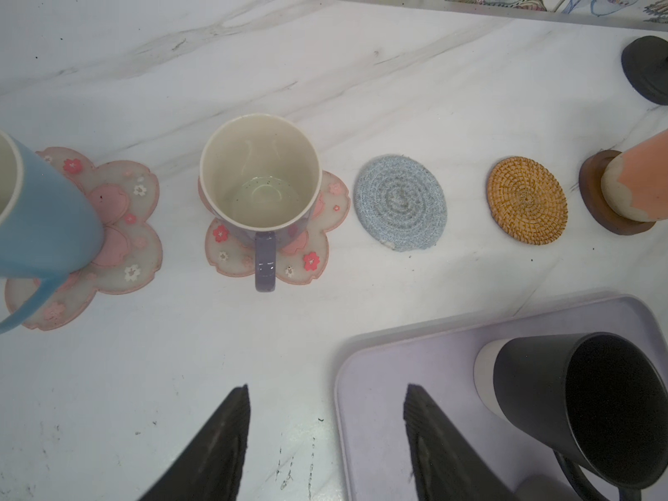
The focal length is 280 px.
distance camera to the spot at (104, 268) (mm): 245
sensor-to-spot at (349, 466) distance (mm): 245
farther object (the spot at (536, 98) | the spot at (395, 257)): spot at (536, 98)
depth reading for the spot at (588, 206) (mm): 364
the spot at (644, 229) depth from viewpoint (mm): 360
